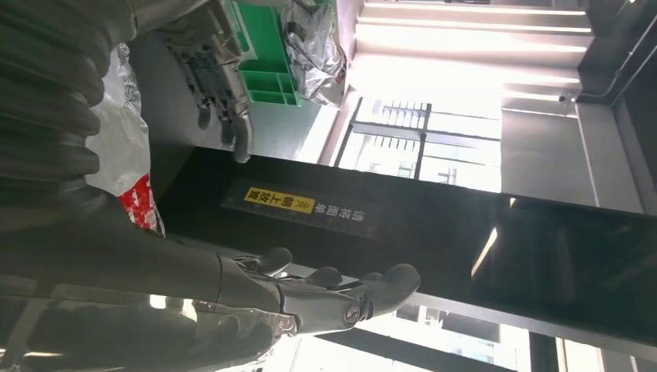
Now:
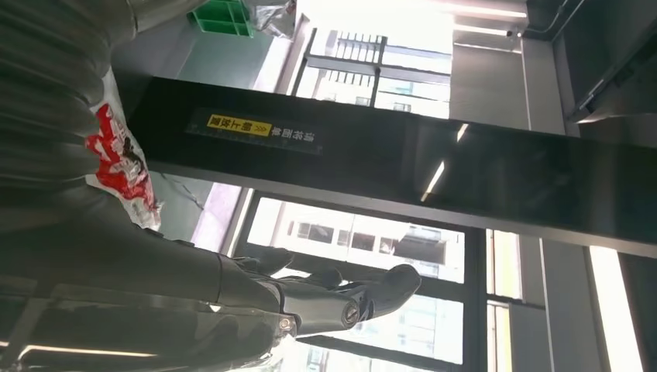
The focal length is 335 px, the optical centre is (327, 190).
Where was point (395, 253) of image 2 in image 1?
[443, 326]
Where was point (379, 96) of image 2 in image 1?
[424, 160]
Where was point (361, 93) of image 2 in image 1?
[406, 157]
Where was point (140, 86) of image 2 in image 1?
[181, 156]
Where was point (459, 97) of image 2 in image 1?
[510, 162]
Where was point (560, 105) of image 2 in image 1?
[631, 174]
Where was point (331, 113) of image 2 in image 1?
[382, 189]
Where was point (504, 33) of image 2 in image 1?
[556, 99]
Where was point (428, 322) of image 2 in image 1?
out of view
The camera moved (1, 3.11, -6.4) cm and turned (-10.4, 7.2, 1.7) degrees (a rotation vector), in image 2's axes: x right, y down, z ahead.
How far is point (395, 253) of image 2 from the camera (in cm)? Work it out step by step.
In image 1: (443, 326)
Lens distortion: small
Corrected for the turn = (443, 326) rotated by (10.4, -7.2, -1.7) degrees = (396, 253)
Parallax in x = 396 − 395 = 1 px, too small to triangulate
Depth by eye ≈ 278.9 cm
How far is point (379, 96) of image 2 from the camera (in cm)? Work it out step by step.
In image 1: (424, 160)
Lens distortion: small
Corrected for the turn = (424, 160) rotated by (10.4, -7.2, -1.7) degrees = (380, 96)
Parallax in x = 380 − 379 = 1 px, too small to triangulate
Depth by eye ≈ 341.6 cm
